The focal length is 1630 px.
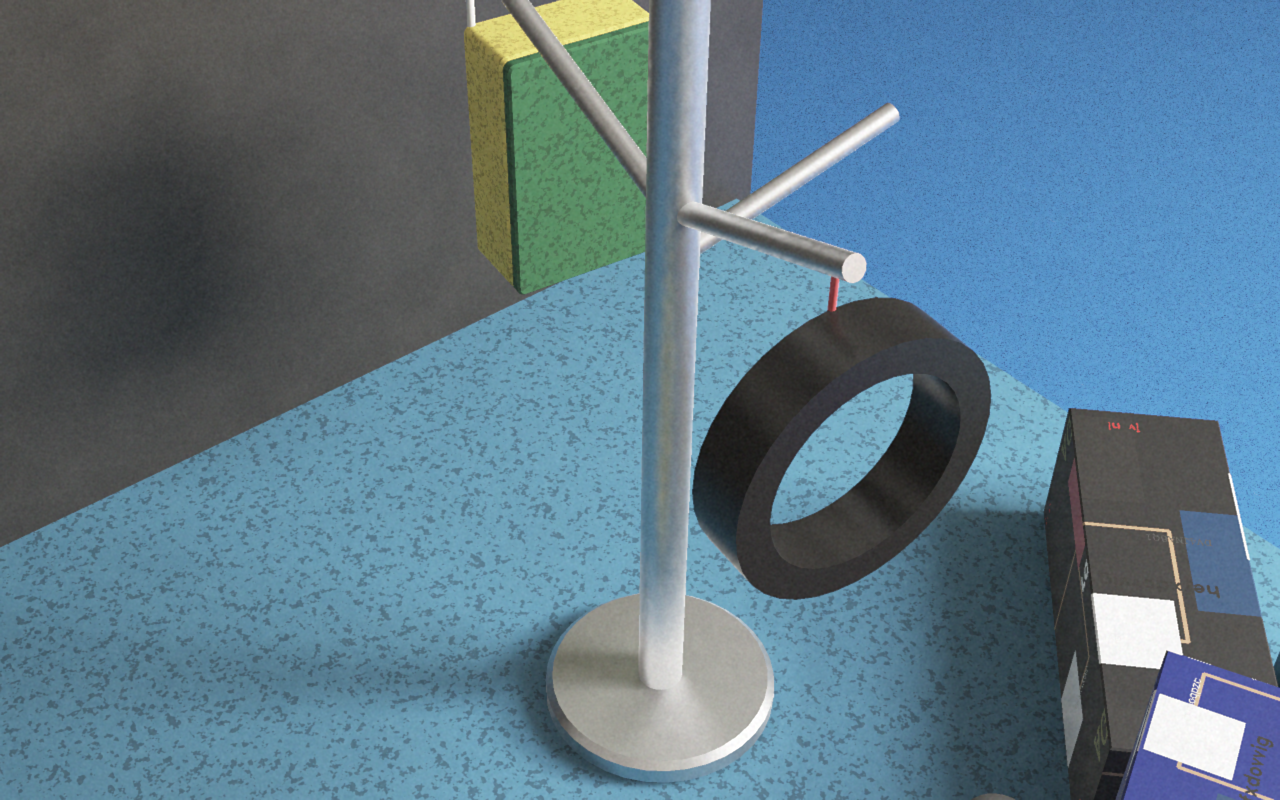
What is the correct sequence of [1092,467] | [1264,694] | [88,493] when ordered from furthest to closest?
[88,493] > [1092,467] > [1264,694]

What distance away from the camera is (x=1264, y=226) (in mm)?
2128

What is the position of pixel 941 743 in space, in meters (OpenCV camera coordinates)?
(0.132, 0.150, 0.711)

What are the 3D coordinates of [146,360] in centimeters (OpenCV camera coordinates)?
(-24.1, -1.9, 79.4)

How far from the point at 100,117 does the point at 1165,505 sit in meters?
0.499

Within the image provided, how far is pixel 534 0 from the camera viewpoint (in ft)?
2.745

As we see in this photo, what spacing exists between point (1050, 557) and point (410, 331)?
0.364 m

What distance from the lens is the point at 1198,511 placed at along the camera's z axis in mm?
721

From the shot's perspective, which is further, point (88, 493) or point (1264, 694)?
point (88, 493)

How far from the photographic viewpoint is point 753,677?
28.34 inches

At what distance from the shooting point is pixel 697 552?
797 mm

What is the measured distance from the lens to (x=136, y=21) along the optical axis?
696mm

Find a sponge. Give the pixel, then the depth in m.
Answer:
[549,146], 0.660 m

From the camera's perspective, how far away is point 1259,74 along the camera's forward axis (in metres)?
2.432

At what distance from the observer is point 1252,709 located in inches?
21.18

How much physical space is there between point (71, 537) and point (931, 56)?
75.01 inches

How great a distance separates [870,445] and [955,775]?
8.29 inches

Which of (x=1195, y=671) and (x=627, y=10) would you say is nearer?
(x=1195, y=671)
